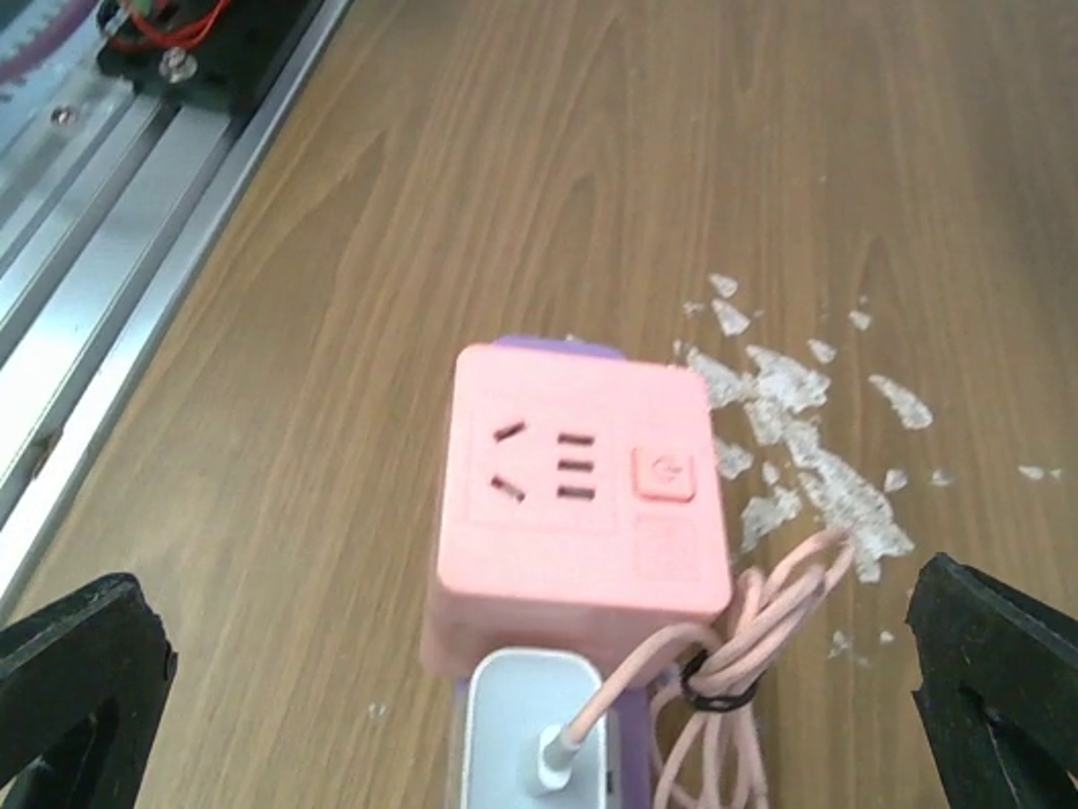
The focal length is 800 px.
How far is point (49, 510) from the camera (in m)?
0.236
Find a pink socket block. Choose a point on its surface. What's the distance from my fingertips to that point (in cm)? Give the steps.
Where the fingertips would meet: at (539, 617), depth: about 9.6 cm
Pink socket block: at (583, 532), depth: about 15.9 cm
Ahead = object depth - fingertip depth = 15.9 - 9.6 = 6.3 cm
Right of the fingertips: about 0.9 cm
Down from the fingertips: about 0.5 cm
Total distance = sqrt(ahead^2 + right^2 + down^2) = sqrt(6.3^2 + 0.9^2 + 0.5^2) = 6.4 cm
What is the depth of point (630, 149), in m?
0.364
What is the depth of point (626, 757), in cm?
19.0
